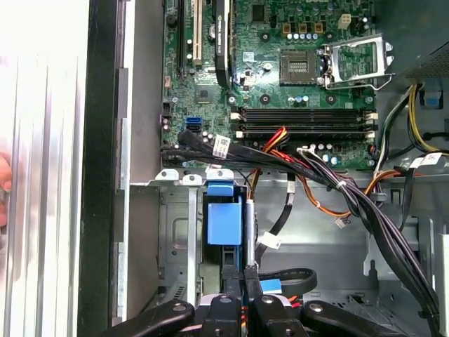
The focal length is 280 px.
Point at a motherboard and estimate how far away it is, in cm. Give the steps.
Location: (247, 62)
Edge pixels: (163, 84), (359, 84)
Size in pixels = 359 - 163 = 196 px
Physical size ≈ 22.2 cm
Distance from the camera = focal length × physical size / size in pixels = 280 × 22.2 / 196 = 31.7 cm
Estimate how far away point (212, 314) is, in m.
0.102
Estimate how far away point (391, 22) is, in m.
0.291
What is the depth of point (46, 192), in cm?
34.4
